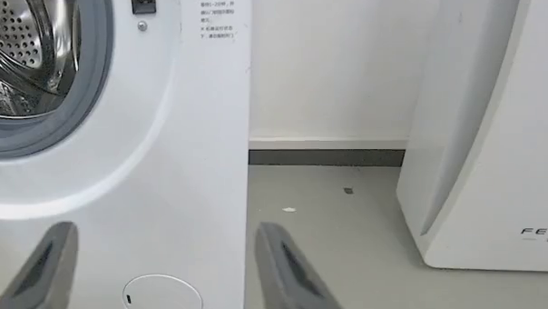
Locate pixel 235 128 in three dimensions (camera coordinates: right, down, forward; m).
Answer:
(-0.039, -0.026, 0.457)

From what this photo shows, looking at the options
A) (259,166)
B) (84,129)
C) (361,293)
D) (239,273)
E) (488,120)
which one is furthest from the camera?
(259,166)

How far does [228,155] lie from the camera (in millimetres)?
475

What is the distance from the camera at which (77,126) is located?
47.0 centimetres

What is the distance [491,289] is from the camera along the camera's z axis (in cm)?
78.3

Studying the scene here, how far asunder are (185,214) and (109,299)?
19.6 cm

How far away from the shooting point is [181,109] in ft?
1.460

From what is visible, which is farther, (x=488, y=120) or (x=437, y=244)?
(x=437, y=244)

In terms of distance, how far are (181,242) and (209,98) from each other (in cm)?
19.1

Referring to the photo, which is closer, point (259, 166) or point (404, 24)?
point (404, 24)

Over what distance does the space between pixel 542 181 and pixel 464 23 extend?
23.7 cm

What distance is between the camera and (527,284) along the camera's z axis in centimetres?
79.5

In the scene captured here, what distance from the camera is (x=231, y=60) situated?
422mm

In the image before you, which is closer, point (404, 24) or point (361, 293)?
point (361, 293)

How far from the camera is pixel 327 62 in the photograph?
0.962m

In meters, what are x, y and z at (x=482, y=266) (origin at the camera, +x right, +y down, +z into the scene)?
(0.329, 0.184, 0.803)

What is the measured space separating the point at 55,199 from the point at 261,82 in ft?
1.849

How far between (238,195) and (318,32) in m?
0.521

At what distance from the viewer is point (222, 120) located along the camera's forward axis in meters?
0.453

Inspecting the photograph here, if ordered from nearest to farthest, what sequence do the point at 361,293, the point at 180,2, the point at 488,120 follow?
the point at 180,2 < the point at 488,120 < the point at 361,293

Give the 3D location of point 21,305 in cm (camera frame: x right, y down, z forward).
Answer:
(-4.7, 2.8, 7.3)

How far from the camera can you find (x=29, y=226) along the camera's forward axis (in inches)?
20.06

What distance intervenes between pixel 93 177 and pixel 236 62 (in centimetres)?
21.7
